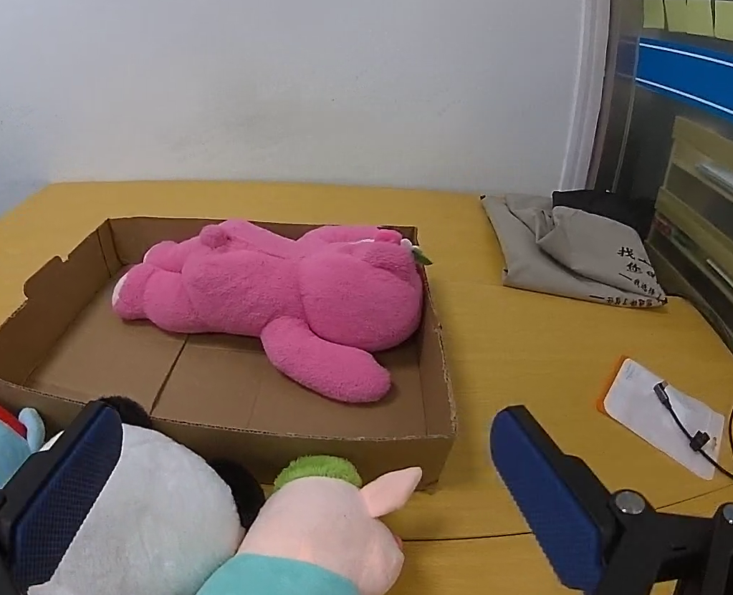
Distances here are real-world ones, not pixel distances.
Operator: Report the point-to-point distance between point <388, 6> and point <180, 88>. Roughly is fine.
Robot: 48 cm
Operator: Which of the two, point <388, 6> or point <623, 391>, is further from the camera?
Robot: point <388, 6>
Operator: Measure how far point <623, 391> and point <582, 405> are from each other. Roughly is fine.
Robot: 6 cm
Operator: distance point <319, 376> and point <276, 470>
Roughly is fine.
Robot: 12 cm
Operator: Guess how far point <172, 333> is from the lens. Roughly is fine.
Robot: 47 cm
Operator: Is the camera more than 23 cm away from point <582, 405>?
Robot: yes
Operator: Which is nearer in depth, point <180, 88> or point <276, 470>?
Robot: point <276, 470>
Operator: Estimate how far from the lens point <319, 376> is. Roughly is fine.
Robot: 41 cm
